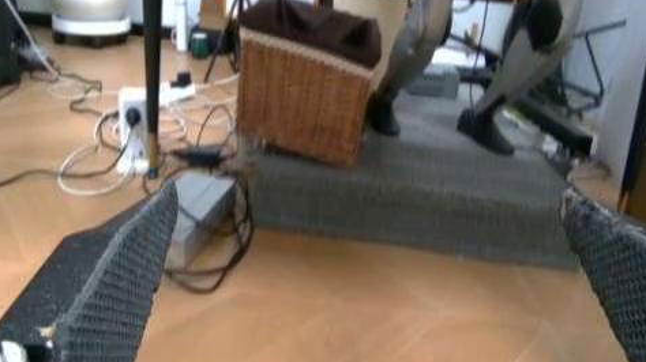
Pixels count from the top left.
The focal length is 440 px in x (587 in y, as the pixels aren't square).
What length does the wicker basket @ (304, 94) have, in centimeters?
28.8 cm
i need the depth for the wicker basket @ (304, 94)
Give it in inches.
39.5 in
